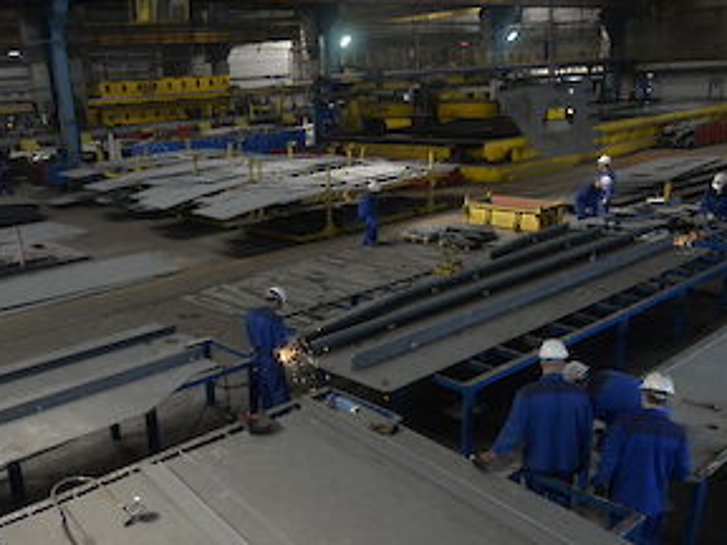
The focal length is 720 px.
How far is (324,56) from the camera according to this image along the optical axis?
75.1 ft

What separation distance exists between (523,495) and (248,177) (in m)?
12.0

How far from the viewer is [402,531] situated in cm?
277

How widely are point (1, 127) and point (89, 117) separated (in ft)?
25.5

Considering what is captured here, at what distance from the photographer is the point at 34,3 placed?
17.2 m

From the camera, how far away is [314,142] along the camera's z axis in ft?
70.3

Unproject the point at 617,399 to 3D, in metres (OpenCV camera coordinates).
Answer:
(1.50, 0.79, 4.60)

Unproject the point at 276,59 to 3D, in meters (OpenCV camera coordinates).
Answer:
(-6.08, -14.08, 49.05)

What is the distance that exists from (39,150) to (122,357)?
709 inches

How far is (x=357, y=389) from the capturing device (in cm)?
573

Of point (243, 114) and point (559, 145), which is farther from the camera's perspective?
point (243, 114)

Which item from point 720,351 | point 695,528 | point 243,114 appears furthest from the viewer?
point 243,114

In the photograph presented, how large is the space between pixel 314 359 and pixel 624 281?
3.93m

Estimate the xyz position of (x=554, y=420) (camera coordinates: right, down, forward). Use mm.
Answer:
(1040, 841, 4209)

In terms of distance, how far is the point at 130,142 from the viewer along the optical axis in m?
19.8

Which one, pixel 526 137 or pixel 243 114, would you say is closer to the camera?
pixel 526 137

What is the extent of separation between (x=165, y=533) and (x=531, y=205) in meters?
9.31

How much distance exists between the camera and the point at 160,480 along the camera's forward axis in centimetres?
305

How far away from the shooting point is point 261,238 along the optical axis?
1354 cm

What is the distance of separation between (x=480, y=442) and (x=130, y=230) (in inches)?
395

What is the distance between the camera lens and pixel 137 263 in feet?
37.6

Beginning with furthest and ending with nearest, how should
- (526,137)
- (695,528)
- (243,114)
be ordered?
(243,114), (526,137), (695,528)
